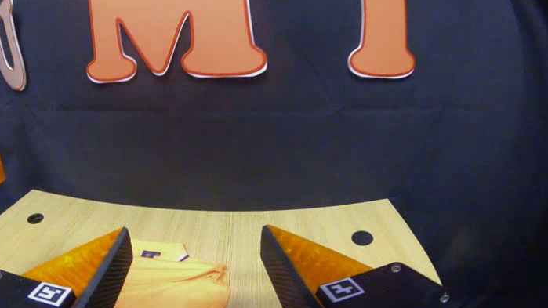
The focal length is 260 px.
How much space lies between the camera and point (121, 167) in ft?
1.726

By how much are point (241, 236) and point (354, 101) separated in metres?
0.405

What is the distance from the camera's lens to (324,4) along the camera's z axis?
37.1 cm

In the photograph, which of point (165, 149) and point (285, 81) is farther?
point (165, 149)

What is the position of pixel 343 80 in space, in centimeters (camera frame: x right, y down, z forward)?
(14.2, -15.0, 45.4)

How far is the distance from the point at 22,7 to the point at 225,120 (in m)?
0.592

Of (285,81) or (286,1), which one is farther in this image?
(285,81)

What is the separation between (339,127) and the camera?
1.694 ft

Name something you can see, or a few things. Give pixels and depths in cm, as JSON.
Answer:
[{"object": "worktop", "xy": [251, 226], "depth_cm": 58.9}]

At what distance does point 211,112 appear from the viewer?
1.537ft

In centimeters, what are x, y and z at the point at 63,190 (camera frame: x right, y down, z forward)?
(-61.3, 15.5, 55.6)

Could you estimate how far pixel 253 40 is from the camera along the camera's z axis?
39.2 centimetres

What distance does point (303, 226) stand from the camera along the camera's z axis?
0.595 metres

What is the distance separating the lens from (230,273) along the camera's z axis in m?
0.446

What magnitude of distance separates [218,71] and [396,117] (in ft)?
1.315

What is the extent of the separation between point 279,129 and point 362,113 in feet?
0.596

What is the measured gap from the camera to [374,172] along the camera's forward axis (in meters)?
0.606
